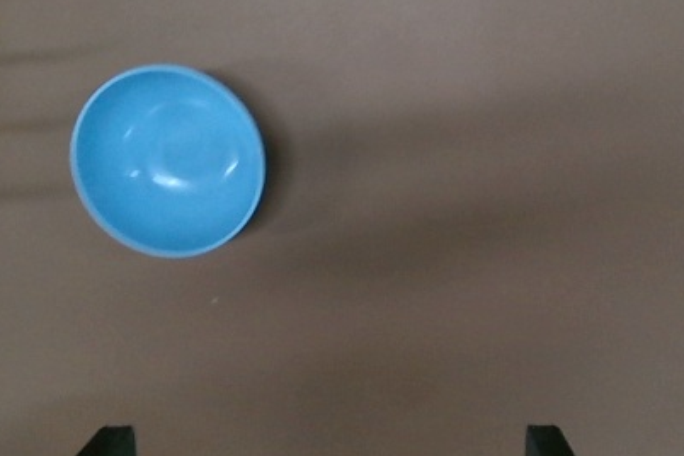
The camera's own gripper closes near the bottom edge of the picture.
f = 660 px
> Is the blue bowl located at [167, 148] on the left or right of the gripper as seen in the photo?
Looks like left.
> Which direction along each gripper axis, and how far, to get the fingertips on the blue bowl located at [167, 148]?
Move 14.3 centimeters to the left, 6.5 centimeters up and 32.9 centimeters forward.
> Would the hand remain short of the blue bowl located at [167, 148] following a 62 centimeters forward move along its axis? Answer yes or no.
no
